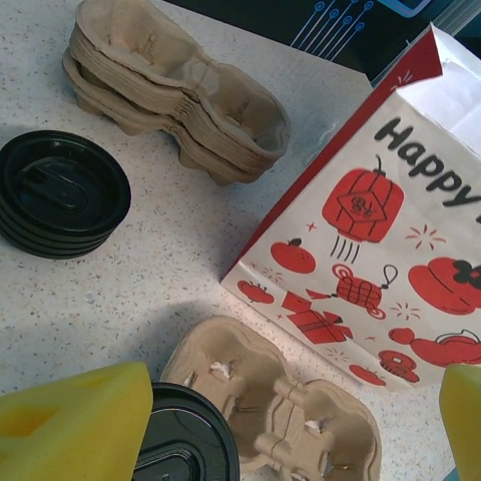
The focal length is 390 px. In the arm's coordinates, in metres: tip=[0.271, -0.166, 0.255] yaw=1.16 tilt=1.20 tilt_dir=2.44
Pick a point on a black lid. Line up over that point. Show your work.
Black lid: at (181, 442)
Where the gripper would land: (72, 466)
Offset right in the image ≈ 0.025 m
Offset up in the image ≈ 0.003 m
Image right, in the arm's axes = (cos(yaw), sin(yaw)) = (cos(1.16), sin(1.16)) = (0.399, 0.917)
Image up, in the arm's axes = (-sin(yaw), cos(yaw)) = (-0.917, 0.399)
Move = offset right · image right + offset up · image up = 0.025 · (0.399, 0.917) + 0.003 · (-0.917, 0.399) = (0.007, 0.024) m
Goal = tip + move = (0.271, -0.166) + (0.007, 0.024) = (0.278, -0.142) m
Length of the move = √(0.007² + 0.024²) = 0.025 m
Lined up already (within 0.02 m)? 0.025 ≥ 0.02, so no
